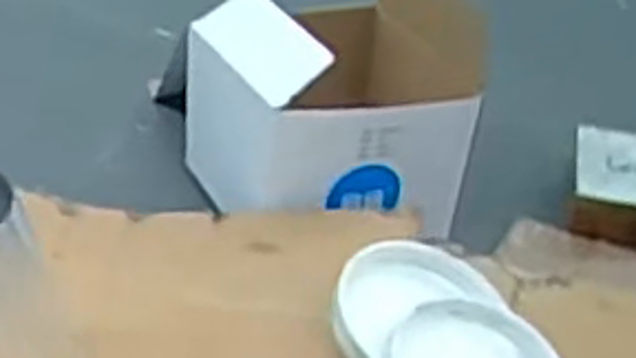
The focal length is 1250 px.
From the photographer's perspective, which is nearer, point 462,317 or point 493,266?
point 462,317

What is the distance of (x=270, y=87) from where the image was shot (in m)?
0.70

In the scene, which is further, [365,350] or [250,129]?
[250,129]

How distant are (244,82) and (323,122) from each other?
0.182 feet

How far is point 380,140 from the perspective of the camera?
716 millimetres

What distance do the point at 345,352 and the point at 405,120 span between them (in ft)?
0.59

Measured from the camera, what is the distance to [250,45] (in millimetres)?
739

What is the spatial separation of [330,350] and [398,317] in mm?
39

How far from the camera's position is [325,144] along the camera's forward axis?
70.4cm

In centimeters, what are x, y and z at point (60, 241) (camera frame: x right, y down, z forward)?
(-15.2, 3.7, 73.0)

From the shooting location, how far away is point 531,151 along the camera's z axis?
1.37 metres

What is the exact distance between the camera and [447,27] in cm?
78.0

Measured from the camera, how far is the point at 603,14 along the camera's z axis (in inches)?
50.97

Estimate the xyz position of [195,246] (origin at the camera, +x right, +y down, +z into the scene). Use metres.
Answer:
(-0.069, 0.038, 0.701)

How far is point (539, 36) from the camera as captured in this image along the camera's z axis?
136.0cm

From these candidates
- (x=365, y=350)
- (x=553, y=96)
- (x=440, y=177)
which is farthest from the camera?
(x=553, y=96)

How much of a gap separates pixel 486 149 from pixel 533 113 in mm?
68

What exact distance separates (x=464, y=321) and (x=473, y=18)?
0.23 meters

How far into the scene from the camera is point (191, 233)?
0.71m

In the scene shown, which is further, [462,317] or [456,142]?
[456,142]

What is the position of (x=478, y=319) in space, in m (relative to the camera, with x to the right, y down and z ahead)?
(0.076, 0.067, 0.604)

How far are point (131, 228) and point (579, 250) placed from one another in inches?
10.71

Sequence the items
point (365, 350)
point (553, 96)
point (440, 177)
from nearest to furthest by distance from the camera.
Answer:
point (365, 350), point (440, 177), point (553, 96)
